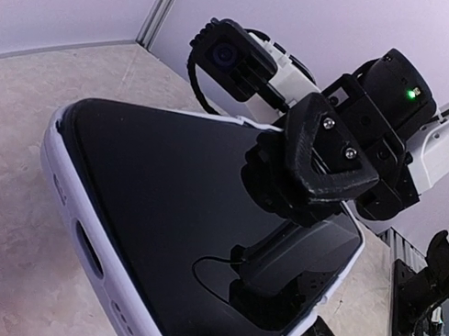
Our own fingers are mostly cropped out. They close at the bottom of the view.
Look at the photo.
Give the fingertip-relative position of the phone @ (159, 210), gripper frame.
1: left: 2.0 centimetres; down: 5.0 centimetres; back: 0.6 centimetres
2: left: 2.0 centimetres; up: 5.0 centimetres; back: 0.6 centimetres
2
